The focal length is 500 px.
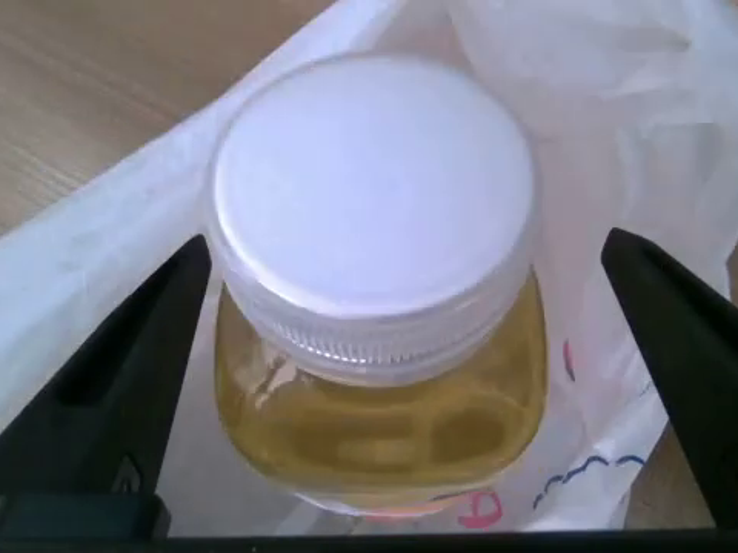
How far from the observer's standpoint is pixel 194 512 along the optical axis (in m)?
0.208

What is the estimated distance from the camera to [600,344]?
0.568 ft

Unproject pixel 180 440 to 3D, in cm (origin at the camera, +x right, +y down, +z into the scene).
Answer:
(-8.2, 7.1, 21.8)

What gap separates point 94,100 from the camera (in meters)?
0.331

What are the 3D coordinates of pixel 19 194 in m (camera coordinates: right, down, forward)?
(-0.207, -0.049, 0.293)

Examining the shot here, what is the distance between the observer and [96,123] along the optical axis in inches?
12.64

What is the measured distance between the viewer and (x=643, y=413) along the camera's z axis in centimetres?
16.3

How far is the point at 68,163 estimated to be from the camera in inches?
11.98

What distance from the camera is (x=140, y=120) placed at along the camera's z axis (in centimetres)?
32.3

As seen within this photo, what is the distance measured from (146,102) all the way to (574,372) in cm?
30.6

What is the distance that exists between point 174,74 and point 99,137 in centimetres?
6.9

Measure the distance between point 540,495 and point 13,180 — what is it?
12.89 inches

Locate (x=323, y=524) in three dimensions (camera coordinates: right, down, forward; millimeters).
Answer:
(-18, 100, 203)

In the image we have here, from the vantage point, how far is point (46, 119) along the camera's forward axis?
1.062 ft

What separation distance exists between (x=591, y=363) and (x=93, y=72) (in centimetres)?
36.1

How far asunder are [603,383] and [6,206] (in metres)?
0.322

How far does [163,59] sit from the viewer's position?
350 mm

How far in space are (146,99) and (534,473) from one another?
1.048 ft
